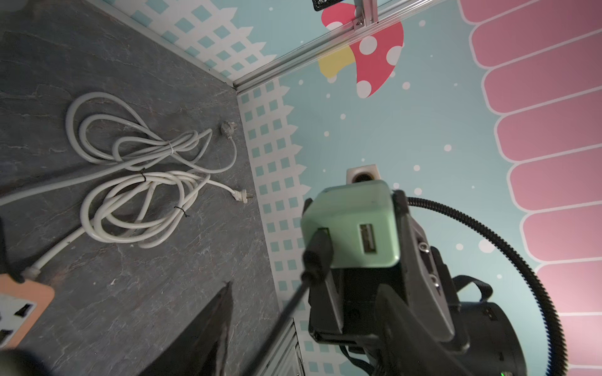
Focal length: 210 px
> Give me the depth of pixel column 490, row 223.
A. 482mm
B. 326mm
A
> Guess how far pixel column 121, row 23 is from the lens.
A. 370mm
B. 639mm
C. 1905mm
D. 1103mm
A
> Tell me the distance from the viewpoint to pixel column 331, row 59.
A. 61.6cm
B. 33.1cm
A
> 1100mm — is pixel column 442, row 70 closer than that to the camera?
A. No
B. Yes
B
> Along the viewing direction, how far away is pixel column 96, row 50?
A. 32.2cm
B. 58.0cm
A
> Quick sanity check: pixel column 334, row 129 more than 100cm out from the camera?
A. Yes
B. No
B
